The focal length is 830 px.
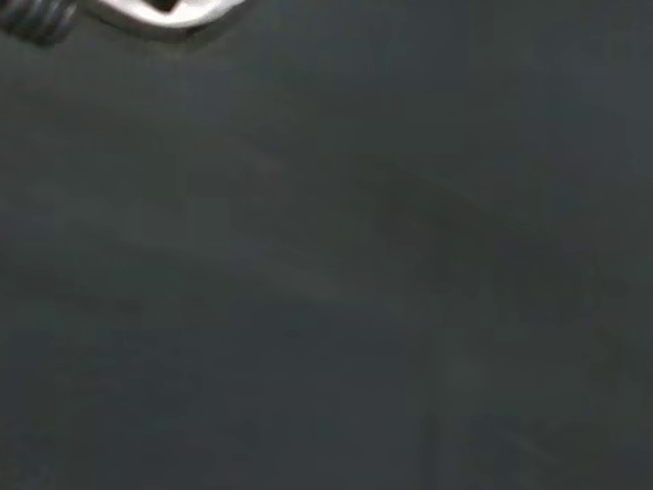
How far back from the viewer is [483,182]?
448mm

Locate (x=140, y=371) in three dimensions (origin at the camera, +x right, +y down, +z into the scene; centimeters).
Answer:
(-7.3, 5.0, 33.1)

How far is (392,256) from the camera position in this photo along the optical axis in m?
0.404

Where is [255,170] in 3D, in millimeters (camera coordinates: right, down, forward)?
(-33, -35, 387)

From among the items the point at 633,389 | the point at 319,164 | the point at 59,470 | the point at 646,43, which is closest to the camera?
the point at 59,470

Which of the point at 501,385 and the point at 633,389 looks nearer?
the point at 501,385

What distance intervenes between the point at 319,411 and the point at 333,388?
0.012 meters

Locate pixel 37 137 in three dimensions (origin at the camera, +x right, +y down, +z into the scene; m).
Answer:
(-0.119, -0.045, 0.345)

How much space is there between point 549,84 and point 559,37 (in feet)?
0.129

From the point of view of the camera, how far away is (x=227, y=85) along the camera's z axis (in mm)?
396

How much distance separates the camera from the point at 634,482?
0.420 m

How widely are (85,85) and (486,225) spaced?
21.1 cm

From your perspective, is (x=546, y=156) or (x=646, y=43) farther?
(x=646, y=43)

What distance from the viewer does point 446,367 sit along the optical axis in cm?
39.6

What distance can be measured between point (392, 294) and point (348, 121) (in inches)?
3.63

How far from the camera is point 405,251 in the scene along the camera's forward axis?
40.9cm

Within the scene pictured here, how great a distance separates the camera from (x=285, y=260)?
37.7 cm

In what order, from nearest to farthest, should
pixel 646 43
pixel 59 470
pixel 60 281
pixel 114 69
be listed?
pixel 59 470
pixel 60 281
pixel 114 69
pixel 646 43

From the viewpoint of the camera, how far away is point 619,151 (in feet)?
1.658

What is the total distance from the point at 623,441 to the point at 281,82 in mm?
248

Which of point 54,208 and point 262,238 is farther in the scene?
point 262,238

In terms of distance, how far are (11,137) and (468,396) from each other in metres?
0.233

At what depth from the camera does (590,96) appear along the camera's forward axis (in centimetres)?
51.2
